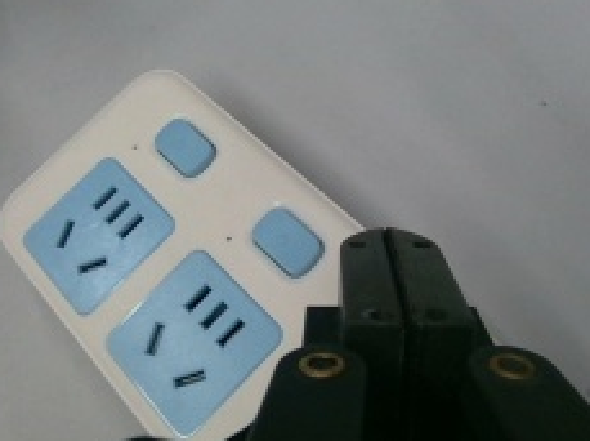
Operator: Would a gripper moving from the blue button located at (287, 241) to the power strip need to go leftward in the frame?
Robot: Yes
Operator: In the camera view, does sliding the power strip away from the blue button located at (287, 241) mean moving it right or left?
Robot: Left
